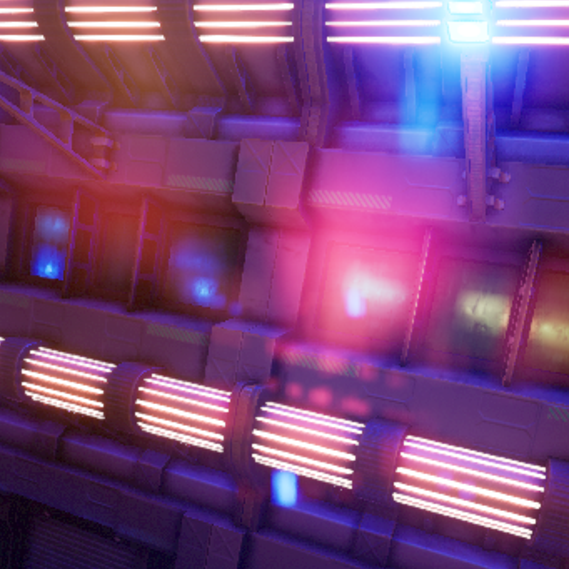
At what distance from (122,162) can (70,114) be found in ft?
2.65

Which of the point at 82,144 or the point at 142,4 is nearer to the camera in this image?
the point at 142,4

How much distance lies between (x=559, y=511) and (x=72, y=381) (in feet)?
19.1

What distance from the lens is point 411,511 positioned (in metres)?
5.98

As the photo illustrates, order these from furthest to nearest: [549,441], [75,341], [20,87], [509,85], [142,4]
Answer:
[75,341] > [142,4] > [20,87] > [509,85] > [549,441]

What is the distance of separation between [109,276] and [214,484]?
3.58 metres

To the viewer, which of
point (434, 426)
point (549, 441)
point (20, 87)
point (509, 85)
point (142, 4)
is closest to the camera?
point (549, 441)

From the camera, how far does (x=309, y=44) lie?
6.28m

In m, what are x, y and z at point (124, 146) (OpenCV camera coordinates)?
(-2.07, -1.72, 7.67)

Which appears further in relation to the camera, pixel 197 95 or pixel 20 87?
pixel 197 95

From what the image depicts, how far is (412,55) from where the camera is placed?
5.98 metres

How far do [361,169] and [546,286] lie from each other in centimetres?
250

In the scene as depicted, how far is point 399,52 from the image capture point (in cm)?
612

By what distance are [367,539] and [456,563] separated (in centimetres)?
105

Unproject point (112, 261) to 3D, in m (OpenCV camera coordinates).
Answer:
(-2.55, -0.26, 8.46)

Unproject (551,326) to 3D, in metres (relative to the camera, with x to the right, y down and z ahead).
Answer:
(3.07, 0.49, 5.91)

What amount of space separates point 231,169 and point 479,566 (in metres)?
5.56

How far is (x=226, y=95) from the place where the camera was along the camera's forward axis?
761 centimetres

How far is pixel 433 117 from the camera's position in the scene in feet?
21.4

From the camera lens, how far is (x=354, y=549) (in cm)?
593

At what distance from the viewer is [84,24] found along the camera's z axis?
295 inches

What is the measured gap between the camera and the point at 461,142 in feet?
20.0

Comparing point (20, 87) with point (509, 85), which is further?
point (20, 87)
